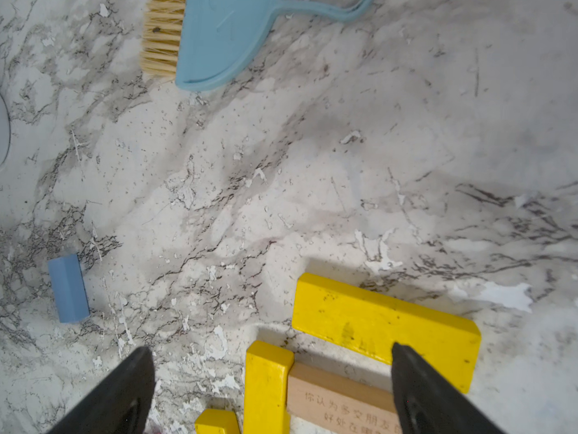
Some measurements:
depth from camera for point (x=539, y=179)
Measure in mm. Just the number.
=> 135
depth from camera for point (x=142, y=19)
Measure in mm. Just the number.
=> 203
depth from camera for point (x=27, y=44)
Measure in mm. Just the number.
=> 257
depth from camera for point (x=148, y=371)
Measure in mm. Just the number.
=> 92
